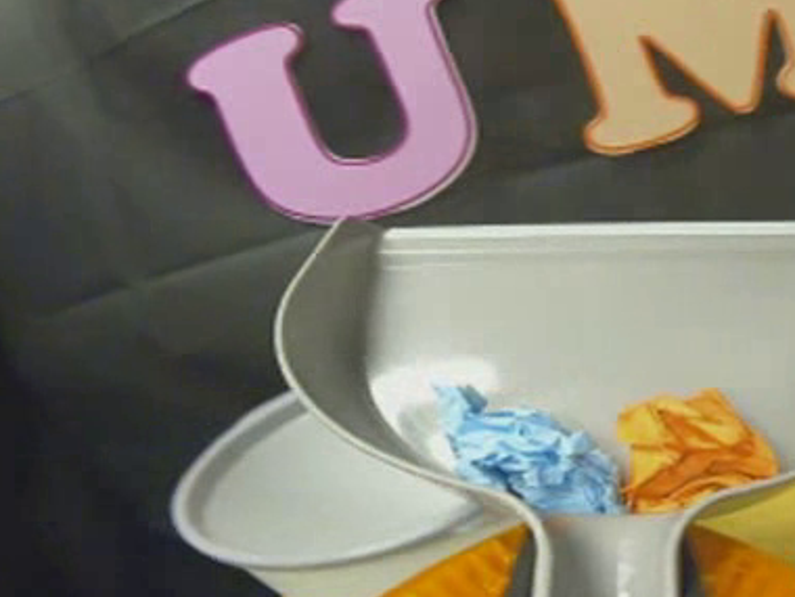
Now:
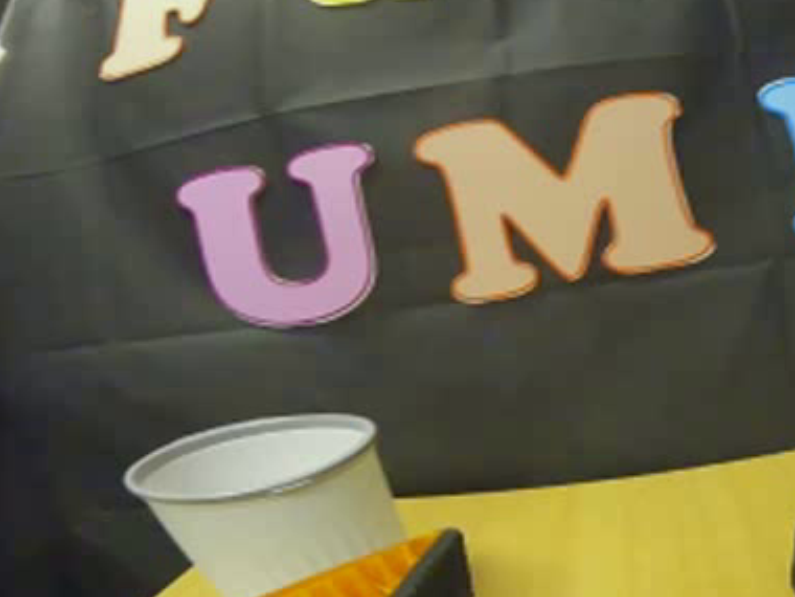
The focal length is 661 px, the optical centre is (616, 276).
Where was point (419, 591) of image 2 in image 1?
on the gripper
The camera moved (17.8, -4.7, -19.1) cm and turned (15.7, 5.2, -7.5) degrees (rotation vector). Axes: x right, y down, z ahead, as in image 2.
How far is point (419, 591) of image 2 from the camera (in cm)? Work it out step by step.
Same point in image 1: it moves with the camera, so can't triangulate
Estimated depth ≈ 11.6 cm
